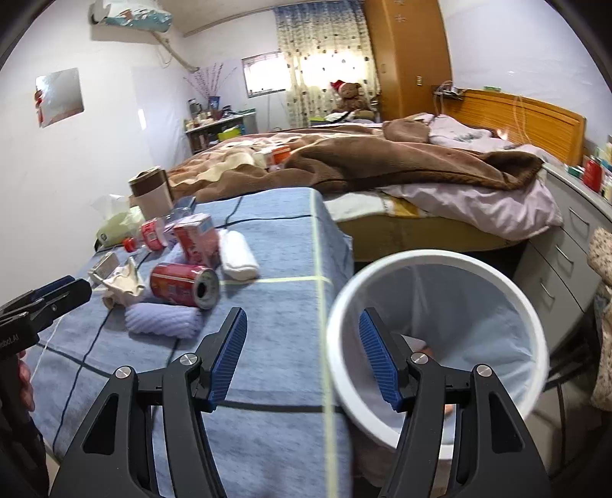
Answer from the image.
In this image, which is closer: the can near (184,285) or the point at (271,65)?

the can near (184,285)

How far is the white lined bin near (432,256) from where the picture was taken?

26.1 centimetres

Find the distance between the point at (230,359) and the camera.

8.7 centimetres

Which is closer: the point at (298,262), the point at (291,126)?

the point at (298,262)

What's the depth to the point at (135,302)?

24.5 centimetres

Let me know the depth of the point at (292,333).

21.8 centimetres

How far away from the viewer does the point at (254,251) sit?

33.7 centimetres

